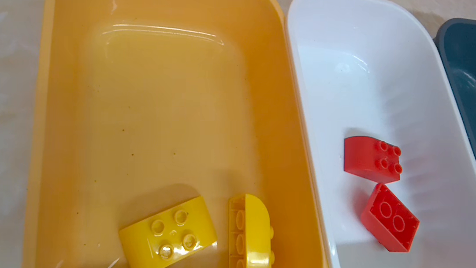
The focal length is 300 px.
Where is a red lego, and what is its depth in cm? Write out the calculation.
Location: (388, 220)
Edges: (368, 199), (411, 243)
Apparent size = √((411 - 368)² + (243 - 199)²) = 62 px
Real size ≈ 5.2 cm
Distance from the camera = focal length · real size / apparent size = 300 · 5.2 / 62 = 25.2 cm
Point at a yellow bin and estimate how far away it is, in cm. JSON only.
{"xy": [168, 118], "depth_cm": 24.2}
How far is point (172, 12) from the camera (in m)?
0.249
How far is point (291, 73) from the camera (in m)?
0.212
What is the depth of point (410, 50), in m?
0.288
